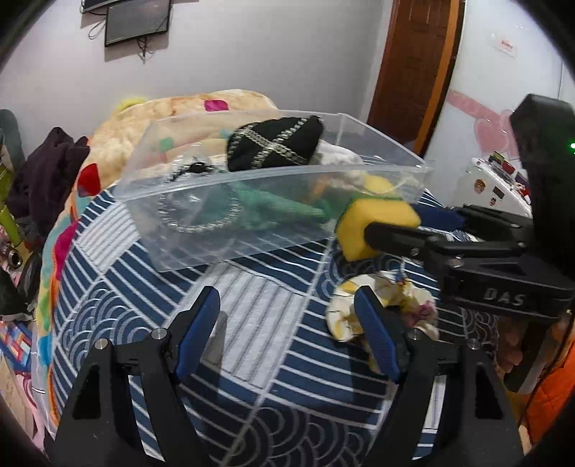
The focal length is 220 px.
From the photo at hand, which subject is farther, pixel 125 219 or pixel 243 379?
pixel 125 219

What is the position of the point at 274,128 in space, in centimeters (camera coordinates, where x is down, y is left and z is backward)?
(-8.9, 1.1, -17.4)

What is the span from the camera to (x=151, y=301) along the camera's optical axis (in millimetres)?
125

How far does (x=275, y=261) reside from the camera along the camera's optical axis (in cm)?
16.8

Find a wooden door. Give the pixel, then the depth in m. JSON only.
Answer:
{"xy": [413, 72], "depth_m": 1.328}

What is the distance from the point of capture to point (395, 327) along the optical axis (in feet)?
0.25

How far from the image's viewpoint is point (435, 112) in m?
0.90

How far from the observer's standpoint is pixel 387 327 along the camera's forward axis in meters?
0.08

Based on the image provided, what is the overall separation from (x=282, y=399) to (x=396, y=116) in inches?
87.81

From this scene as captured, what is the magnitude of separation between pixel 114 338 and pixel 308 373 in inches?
5.00

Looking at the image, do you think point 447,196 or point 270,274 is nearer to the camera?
point 270,274

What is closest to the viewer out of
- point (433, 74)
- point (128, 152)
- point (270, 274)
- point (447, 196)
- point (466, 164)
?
point (270, 274)

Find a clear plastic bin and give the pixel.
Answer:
(272, 230)

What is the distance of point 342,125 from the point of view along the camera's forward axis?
27.9 cm

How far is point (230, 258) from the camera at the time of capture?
160mm

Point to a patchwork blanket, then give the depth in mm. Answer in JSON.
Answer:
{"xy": [161, 110], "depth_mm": 528}

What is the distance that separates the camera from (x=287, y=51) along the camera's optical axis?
1.22m

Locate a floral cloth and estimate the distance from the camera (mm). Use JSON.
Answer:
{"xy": [388, 291], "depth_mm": 139}

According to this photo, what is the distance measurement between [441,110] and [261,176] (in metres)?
1.35

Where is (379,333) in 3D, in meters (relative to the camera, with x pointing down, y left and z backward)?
(0.042, -0.038, -0.079)

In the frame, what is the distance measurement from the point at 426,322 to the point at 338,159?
5.81 inches
